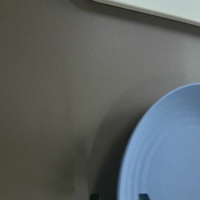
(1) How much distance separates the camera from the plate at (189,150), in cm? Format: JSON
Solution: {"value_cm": 22.0}
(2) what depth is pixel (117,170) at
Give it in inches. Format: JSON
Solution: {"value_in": 7.5}
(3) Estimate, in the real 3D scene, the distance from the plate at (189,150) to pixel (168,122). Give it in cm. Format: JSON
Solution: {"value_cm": 4.4}
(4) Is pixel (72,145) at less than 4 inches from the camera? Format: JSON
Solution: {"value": false}
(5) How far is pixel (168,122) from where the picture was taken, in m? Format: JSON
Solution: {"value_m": 0.214}
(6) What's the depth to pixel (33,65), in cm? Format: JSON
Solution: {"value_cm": 18.1}
